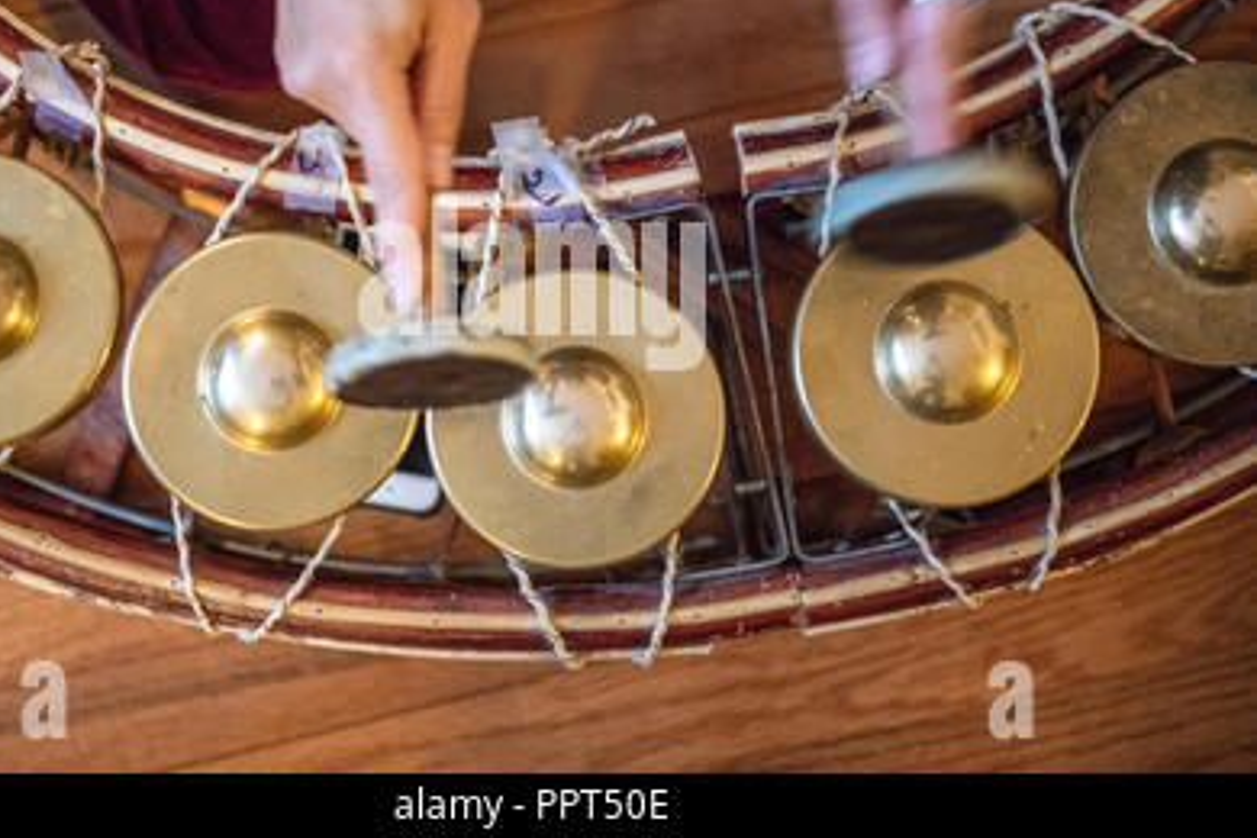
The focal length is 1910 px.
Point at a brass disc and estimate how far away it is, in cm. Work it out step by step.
Position in the image: (949, 369)
Edge pixels: (794, 378), (1097, 362)
Apparent span = sqrt((1097 - 794)**2 + (378 - 362)**2) = 303 px
Physical span ~ 13.0 cm
Distance = focal length * physical span / apparent span = 1910 * 13.0 / 303 = 81.9 cm
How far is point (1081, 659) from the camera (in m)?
1.03
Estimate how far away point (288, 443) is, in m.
0.83
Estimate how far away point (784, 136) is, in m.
0.83
